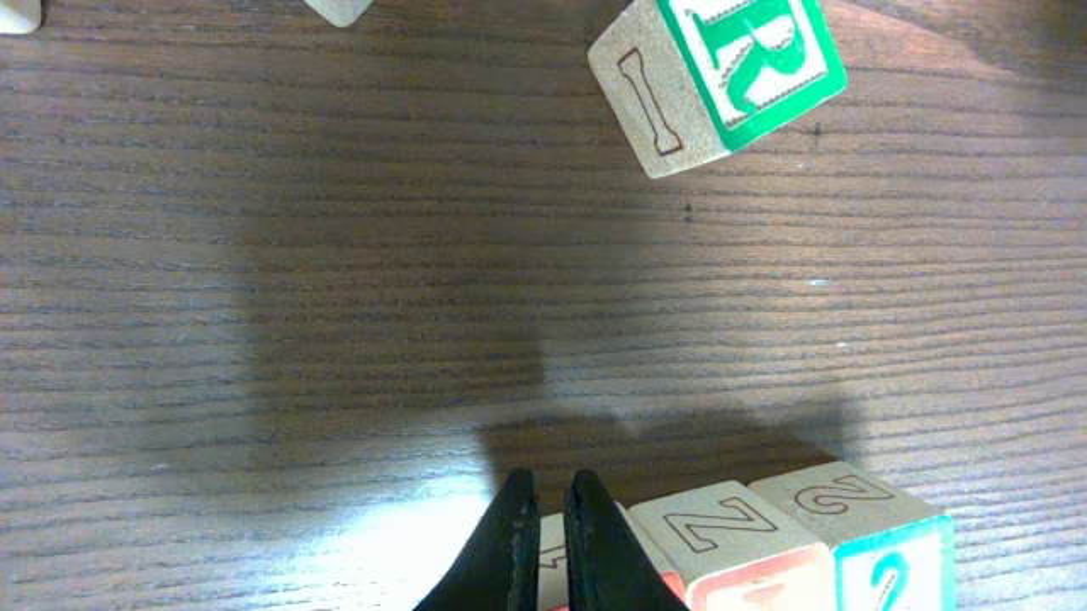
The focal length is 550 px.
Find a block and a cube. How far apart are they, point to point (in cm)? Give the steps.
Block: pixel (715, 68), depth ≈ 8.9 cm
Cube: pixel (753, 562), depth ≈ 10.0 cm
Offset across the image ≈ 8.6 cm
Depth offset = 10.0 − 8.9 = 1.1 cm
Distance = √(offset across the image² + depth offset²) = √(8.6² + 1.1²) = 8.7 cm
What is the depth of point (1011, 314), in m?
0.150
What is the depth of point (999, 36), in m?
0.140
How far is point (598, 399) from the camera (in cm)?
12.2
